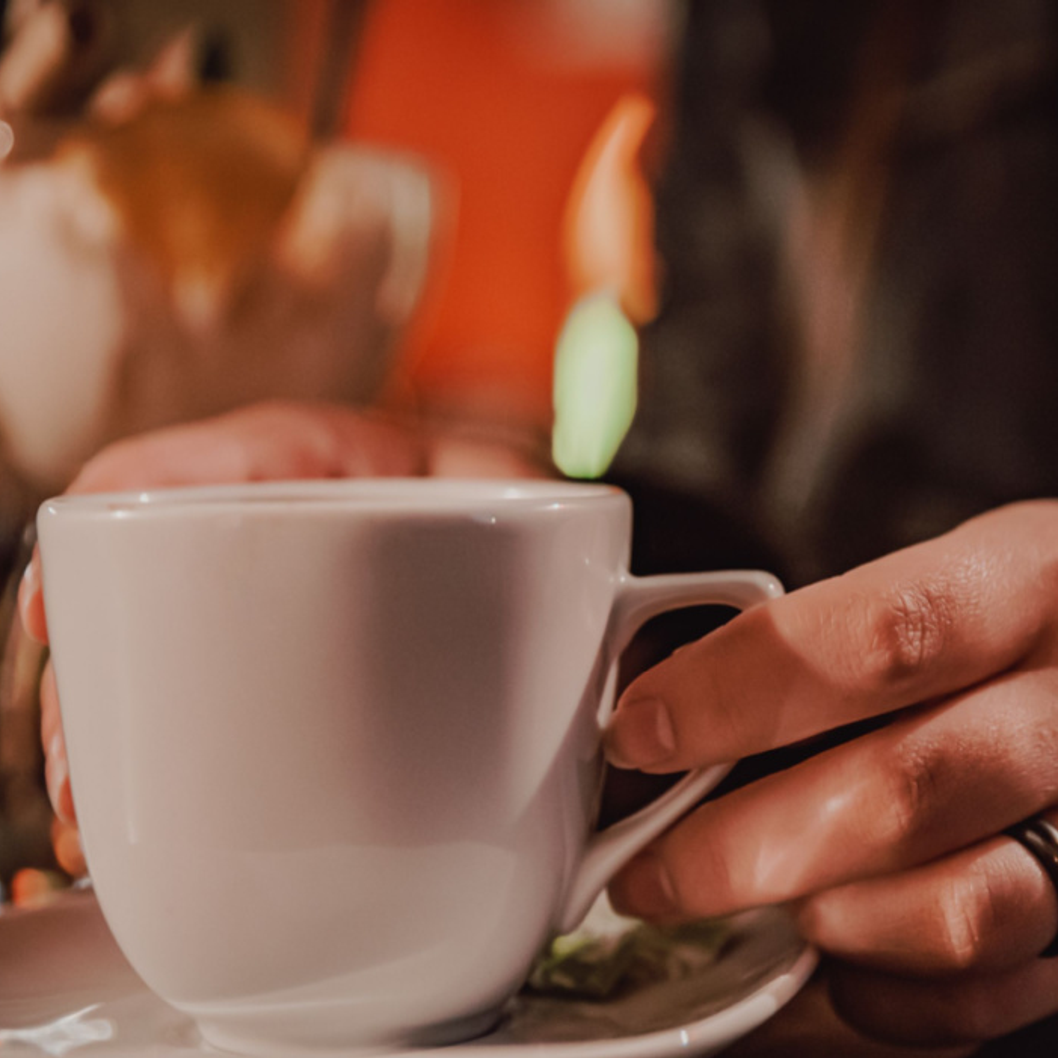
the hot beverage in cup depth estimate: 28.0 cm.
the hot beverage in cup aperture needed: 8.7 cm.
